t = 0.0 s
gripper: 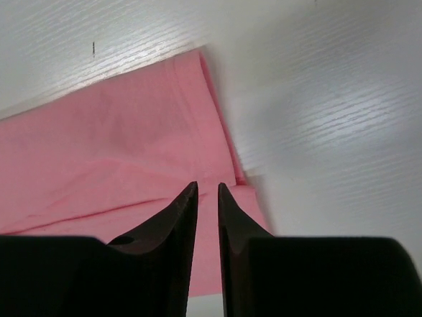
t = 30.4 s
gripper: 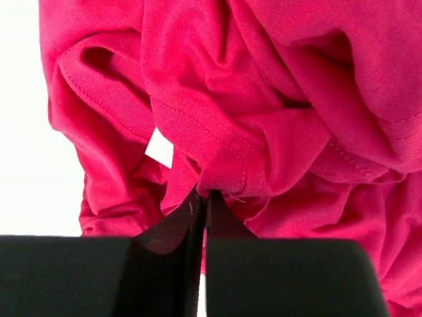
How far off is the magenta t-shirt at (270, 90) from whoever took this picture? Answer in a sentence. Its depth is about 0.121 m.
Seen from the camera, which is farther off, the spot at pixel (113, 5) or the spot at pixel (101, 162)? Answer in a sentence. The more distant is the spot at pixel (101, 162).
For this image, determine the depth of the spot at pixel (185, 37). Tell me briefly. Maybe 0.118 m.
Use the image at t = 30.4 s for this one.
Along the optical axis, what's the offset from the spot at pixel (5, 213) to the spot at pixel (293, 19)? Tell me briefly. Roughly -0.143 m.
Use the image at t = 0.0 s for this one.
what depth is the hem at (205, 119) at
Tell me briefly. About 0.198 m.
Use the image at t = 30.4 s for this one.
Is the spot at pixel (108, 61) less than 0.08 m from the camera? No.
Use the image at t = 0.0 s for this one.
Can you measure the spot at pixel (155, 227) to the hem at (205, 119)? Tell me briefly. ~0.122 m
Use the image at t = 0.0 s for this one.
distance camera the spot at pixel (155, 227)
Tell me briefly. 0.088 m, roughly.
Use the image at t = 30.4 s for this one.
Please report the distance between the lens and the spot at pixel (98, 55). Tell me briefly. 0.138 m.
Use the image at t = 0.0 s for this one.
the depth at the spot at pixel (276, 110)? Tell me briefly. Close to 0.194 m.
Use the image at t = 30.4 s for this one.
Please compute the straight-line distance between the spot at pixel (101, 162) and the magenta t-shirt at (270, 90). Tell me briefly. Approximately 0.096 m.
